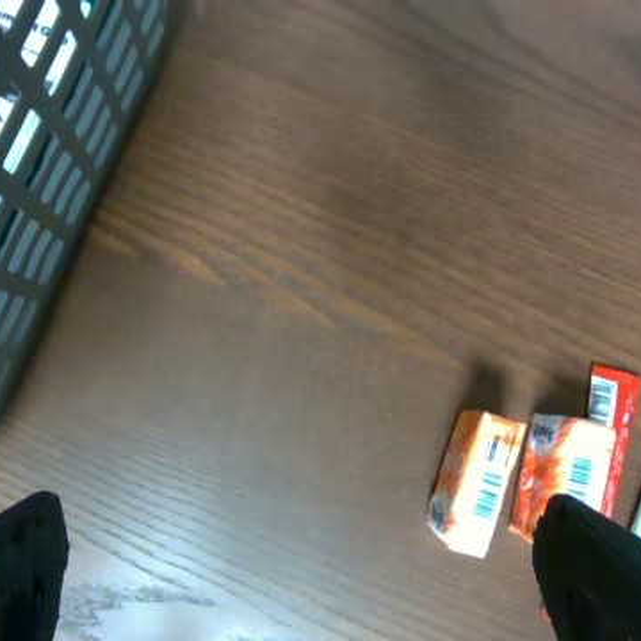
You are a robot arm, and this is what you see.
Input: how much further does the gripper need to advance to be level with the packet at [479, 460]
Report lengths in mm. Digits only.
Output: 173
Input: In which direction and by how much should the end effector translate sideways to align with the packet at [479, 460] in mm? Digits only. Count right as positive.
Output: 98
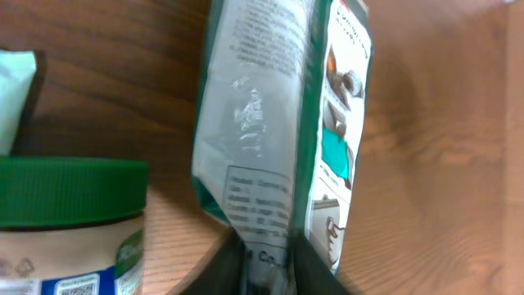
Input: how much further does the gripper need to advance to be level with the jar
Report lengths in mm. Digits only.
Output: 9
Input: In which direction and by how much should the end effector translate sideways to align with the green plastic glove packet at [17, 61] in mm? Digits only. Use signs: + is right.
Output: -120
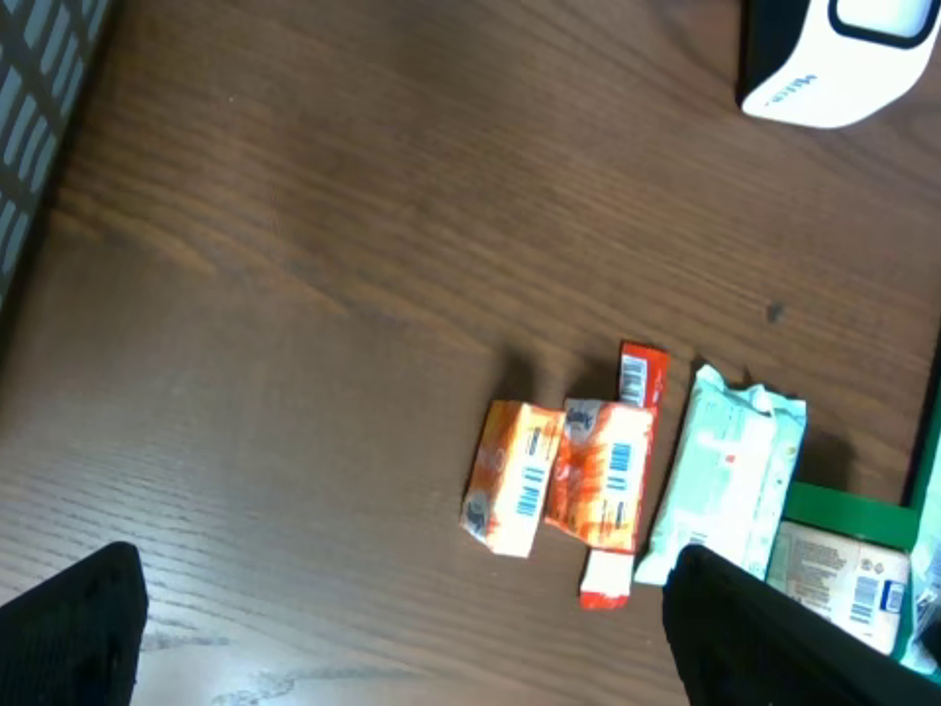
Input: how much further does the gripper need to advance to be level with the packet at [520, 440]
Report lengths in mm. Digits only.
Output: 193
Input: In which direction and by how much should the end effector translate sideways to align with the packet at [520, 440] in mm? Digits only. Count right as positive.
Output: 59
